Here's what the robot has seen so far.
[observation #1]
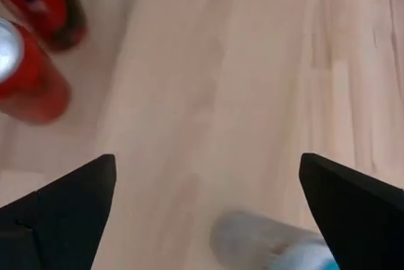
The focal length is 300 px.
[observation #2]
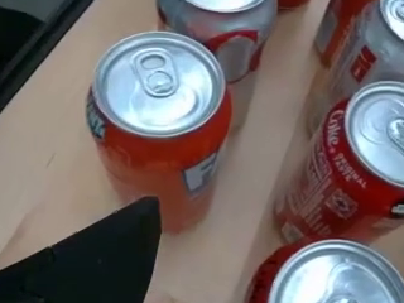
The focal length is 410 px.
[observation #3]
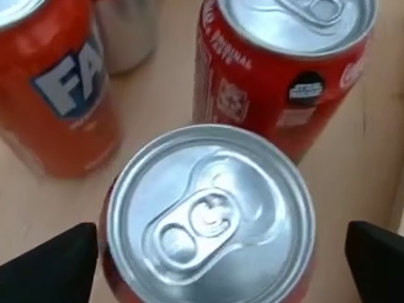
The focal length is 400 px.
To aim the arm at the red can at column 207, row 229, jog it 0.2 inches left and 0.2 inches up.
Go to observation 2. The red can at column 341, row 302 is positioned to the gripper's right.
